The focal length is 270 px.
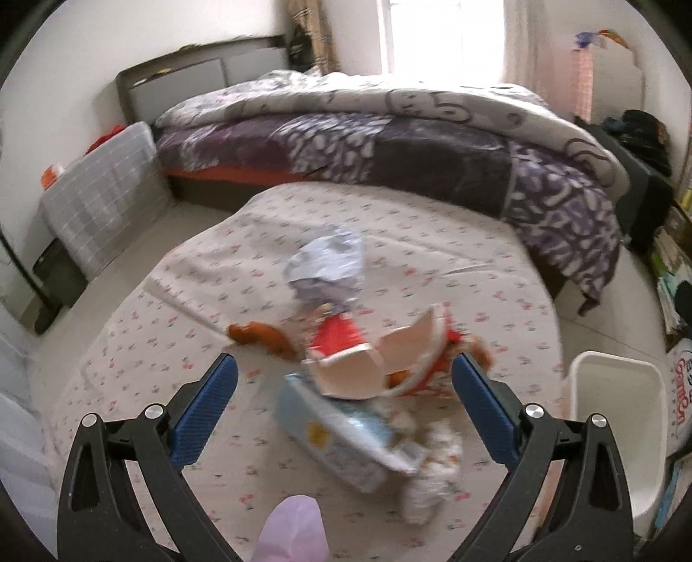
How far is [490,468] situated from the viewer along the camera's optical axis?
16.3 centimetres

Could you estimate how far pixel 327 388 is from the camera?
0.583 feet

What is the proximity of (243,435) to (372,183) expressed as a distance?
0.492 meters

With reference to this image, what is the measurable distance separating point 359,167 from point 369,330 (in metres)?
0.378

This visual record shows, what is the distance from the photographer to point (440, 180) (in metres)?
0.444

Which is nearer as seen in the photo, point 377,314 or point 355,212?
point 377,314

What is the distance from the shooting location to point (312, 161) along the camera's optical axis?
0.572 metres

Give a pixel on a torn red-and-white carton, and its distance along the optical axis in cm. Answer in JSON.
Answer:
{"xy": [372, 359], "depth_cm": 18.5}

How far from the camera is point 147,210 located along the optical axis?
3.345 feet

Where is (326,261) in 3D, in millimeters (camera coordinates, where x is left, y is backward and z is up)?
(19, -265, 22)

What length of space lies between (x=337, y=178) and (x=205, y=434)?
567 millimetres

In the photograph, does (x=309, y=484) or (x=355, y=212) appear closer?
(x=309, y=484)

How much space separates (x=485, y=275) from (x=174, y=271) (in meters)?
0.457

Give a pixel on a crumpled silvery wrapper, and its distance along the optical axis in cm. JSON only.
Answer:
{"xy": [329, 264], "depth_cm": 26.3}

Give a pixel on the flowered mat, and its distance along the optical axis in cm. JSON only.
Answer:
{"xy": [182, 329], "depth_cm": 29.5}

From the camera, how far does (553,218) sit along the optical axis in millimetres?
353

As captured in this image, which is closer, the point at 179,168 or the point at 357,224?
the point at 357,224

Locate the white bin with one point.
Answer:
[614,389]

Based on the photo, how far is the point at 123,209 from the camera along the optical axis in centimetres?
89.3

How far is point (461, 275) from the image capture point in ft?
1.012

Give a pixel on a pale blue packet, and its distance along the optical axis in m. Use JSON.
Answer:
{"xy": [342, 437], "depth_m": 0.162}

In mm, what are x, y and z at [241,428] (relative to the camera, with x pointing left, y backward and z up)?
(100, -212, -138)
